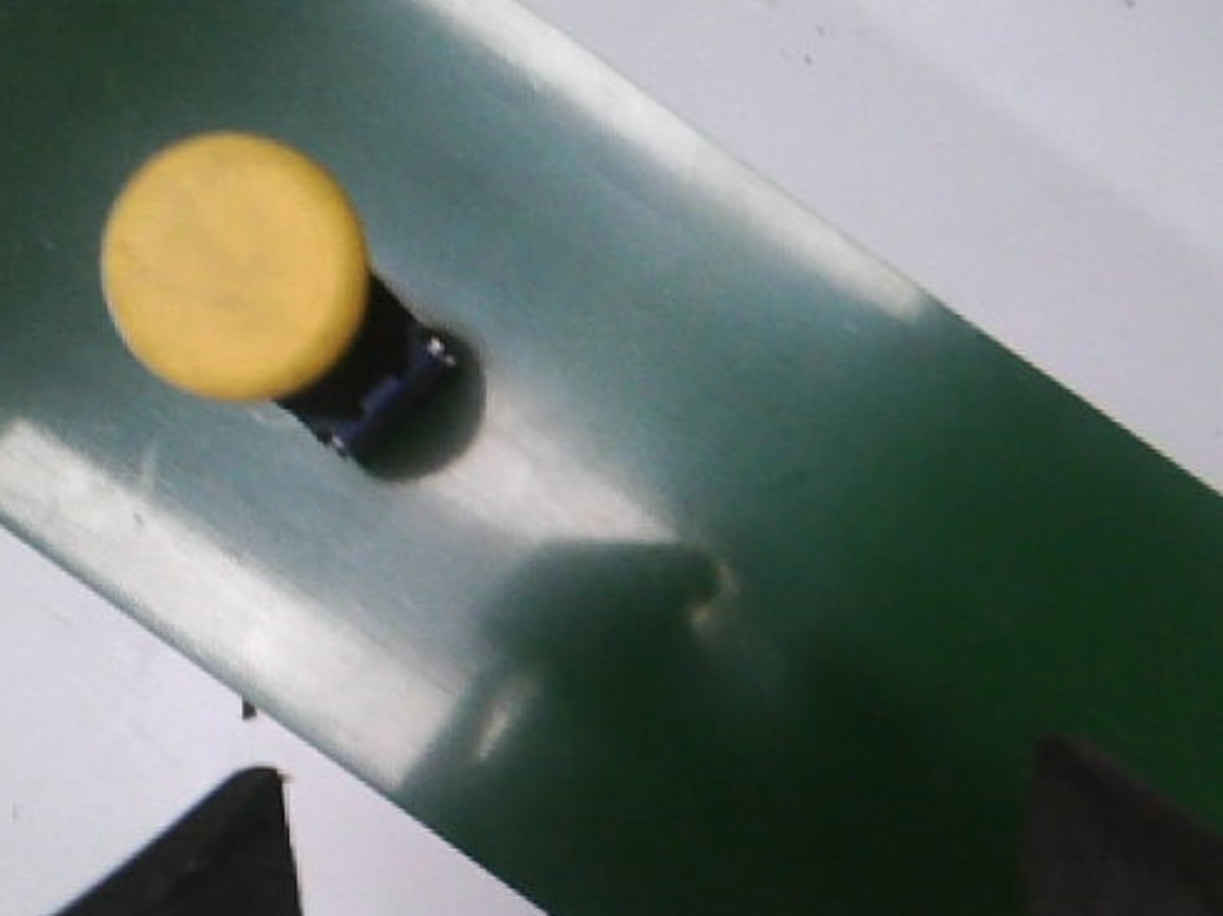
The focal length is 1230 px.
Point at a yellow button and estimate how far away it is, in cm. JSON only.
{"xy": [233, 240], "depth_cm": 17.8}
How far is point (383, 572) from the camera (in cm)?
25.3
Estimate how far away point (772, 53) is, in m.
0.327
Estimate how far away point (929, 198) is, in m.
0.326
